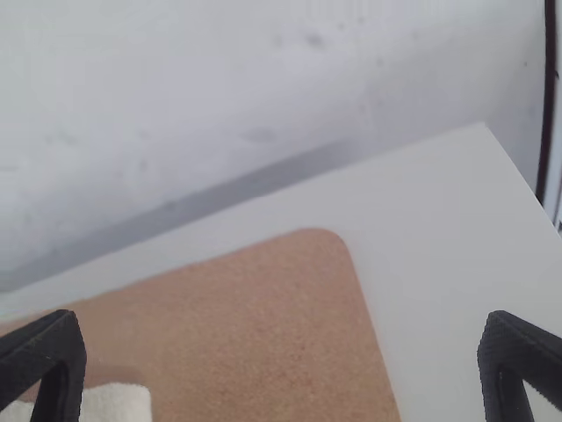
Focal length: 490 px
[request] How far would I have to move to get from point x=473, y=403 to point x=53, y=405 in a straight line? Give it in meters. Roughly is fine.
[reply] ~0.30 meters
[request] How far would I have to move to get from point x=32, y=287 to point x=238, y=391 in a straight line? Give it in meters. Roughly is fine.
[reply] ~0.35 meters
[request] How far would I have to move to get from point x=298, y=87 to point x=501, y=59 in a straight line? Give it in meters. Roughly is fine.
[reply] ~0.36 meters
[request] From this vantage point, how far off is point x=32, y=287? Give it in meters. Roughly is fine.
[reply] ~0.54 meters
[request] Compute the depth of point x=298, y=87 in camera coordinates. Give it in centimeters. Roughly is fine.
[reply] ~72 centimeters
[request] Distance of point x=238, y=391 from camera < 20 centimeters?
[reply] no
